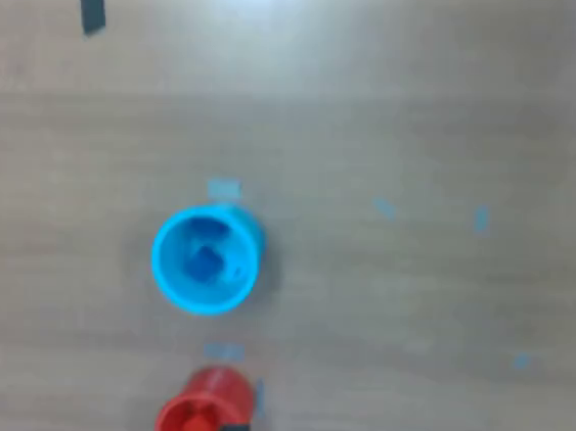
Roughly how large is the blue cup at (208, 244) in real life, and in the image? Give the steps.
Physical span ≈ 10.3 cm
Edge pixels: (192, 311), (219, 204)
Span in pixels = √((219 − 192)² + (311 − 204)²) = 110 px
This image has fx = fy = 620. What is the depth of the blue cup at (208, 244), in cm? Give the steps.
Distance = focal length × physical span / span in pixels = 620 × 10.3 / 110 = 58.1 cm
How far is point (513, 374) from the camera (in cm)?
64.0
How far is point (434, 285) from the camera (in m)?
0.626
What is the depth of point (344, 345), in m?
0.654
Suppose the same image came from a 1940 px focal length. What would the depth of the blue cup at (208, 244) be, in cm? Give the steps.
Distance = focal length × physical span / span in pixels = 1940 × 10.3 / 110 = 181.7 cm
